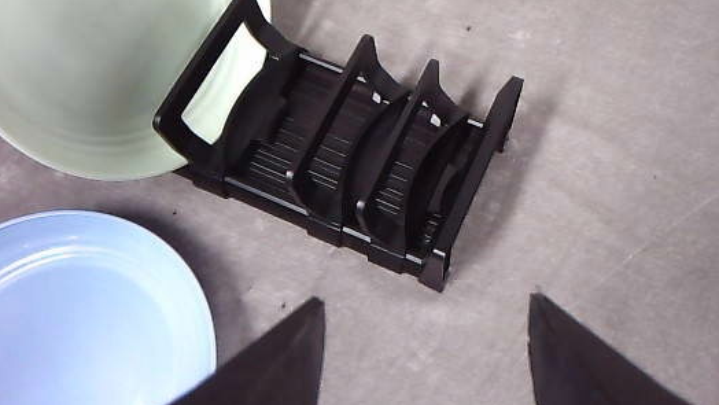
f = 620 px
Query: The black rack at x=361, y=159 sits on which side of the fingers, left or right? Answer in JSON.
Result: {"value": "left"}
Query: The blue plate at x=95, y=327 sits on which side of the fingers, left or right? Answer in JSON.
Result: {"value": "left"}
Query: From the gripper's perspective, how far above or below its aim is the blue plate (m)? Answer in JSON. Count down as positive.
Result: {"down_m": 0.153}
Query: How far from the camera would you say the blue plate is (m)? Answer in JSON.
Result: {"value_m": 0.374}
